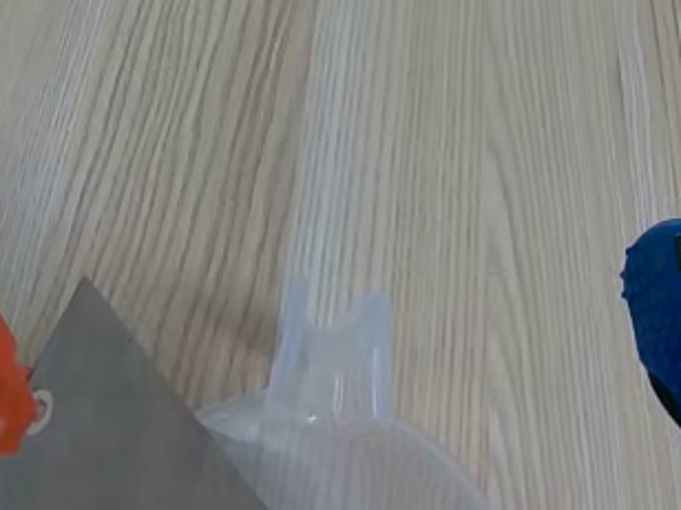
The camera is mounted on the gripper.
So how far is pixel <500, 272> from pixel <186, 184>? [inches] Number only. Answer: 4.8
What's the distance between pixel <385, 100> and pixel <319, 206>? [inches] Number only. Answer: 2.3
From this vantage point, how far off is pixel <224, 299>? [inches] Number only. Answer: 11.8
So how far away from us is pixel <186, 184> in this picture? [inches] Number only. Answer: 12.5
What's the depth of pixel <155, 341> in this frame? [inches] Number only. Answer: 11.4
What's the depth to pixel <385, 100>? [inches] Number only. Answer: 13.9
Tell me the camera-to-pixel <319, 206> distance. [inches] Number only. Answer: 12.8
